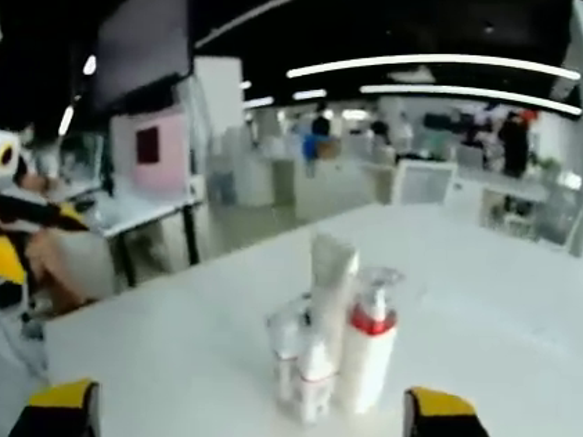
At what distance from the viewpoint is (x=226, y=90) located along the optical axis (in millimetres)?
4341

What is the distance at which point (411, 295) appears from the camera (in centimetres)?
50.6

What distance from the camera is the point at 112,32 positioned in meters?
0.681

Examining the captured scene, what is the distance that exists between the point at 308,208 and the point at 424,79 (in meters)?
3.300

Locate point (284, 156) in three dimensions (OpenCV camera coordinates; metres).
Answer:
(-0.070, -0.721, 3.393)

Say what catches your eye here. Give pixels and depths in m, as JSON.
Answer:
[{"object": "red-banded pump bottle", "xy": [370, 340], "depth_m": 0.236}]

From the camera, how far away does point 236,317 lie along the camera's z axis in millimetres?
457

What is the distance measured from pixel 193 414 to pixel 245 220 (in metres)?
3.291

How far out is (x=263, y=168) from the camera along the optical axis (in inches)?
152.51

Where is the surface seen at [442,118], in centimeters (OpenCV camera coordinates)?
(259.4, -175.7, 434.7)

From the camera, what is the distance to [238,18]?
3154 mm

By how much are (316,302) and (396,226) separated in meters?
0.696

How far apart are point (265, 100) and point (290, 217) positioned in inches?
103.88

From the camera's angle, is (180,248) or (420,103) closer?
(180,248)

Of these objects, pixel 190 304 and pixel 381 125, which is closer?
pixel 190 304

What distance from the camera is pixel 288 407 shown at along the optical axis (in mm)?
280

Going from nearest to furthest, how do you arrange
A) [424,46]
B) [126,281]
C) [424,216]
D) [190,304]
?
[190,304] < [424,216] < [126,281] < [424,46]

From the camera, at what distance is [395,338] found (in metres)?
0.394
